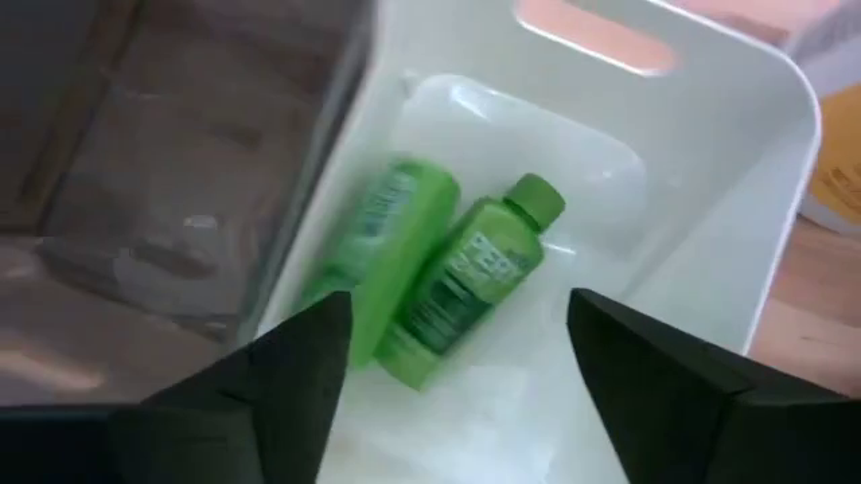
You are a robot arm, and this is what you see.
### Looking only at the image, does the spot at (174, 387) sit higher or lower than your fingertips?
lower

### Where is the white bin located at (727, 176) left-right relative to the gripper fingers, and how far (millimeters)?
99 mm right

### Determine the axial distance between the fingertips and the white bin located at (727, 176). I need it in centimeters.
6.3 cm

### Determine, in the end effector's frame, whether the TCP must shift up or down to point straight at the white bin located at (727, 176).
up

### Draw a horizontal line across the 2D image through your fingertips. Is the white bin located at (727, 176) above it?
yes

